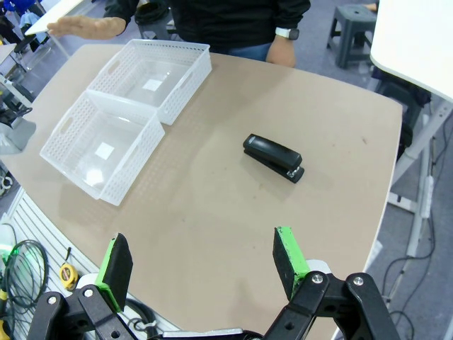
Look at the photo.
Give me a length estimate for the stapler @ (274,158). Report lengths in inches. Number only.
4.6
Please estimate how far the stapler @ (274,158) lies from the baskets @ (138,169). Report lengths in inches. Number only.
11.1
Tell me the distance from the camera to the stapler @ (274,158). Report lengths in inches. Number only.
16.8
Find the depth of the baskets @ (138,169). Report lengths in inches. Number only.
20.5
